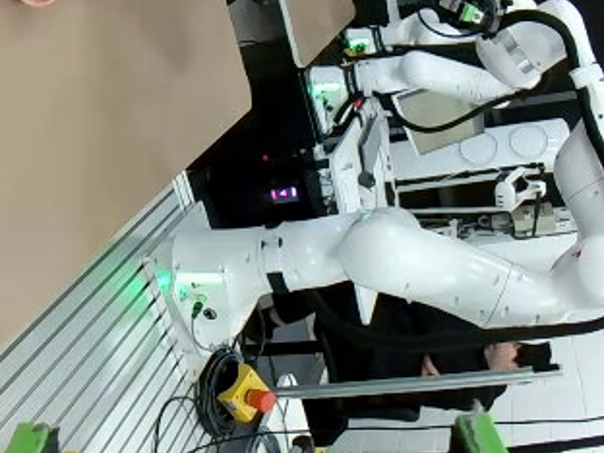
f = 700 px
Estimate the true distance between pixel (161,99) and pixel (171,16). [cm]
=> 14.2 cm
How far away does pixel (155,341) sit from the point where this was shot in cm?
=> 106.3 cm
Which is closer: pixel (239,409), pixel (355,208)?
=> pixel (239,409)
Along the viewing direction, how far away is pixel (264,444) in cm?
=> 127.0 cm
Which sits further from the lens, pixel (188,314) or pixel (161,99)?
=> pixel (188,314)
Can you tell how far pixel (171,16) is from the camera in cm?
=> 93.0 cm
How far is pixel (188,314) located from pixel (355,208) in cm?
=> 123.2 cm
